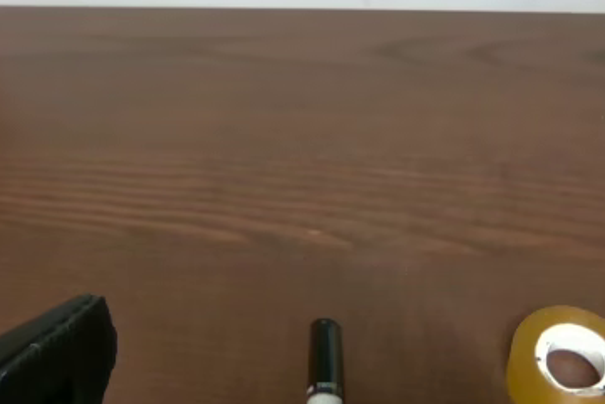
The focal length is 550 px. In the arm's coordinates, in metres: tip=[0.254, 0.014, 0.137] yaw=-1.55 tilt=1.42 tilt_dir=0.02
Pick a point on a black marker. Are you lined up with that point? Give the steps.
Black marker: pixel (325, 372)
Where the gripper would land if it went straight down: below the picture
Error right in the picture: about -0.016 m
Error up in the picture: about 0.076 m
Picture right, in the arm's axes = (cos(yaw), sin(yaw)) = (cos(-1.55), sin(-1.55)) = (0.021, -1.000)
Picture up, in the arm's axes = (-sin(yaw), cos(yaw)) = (1.000, 0.021)
Move = error right * picture right + error up * picture up = -0.016 * (0.021, -1.000) + 0.076 * (1.000, 0.021) = (0.076, 0.018) m
Goal = tip + move = (0.254, 0.014) + (0.076, 0.018) = (0.330, 0.032) m
Length of the move = sqrt(0.076^2 + 0.018^2) = 0.078 m
Lined up (within 0.02 m)? 0.078 >= 0.02, so no
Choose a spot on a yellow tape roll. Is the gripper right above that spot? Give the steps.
Yellow tape roll: pixel (570, 369)
Where the gripper would land if it went straight down: below the picture
Error right in the picture: about 0.096 m
Error up in the picture: about 0.085 m
Picture right, in the arm's axes = (cos(yaw), sin(yaw)) = (cos(-1.55), sin(-1.55)) = (0.021, -1.000)
Picture up, in the arm's axes = (-sin(yaw), cos(yaw)) = (1.000, 0.021)
Move = error right * picture right + error up * picture up = 0.096 * (0.021, -1.000) + 0.085 * (1.000, 0.021) = (0.087, -0.094) m
Goal = tip + move = (0.254, 0.014) + (0.087, -0.094) = (0.341, -0.080) m
Length of the move = sqrt(0.087^2 + (-0.094)^2) = 0.128 m
Lined up (within 0.02 m)? 0.128 >= 0.02, so no
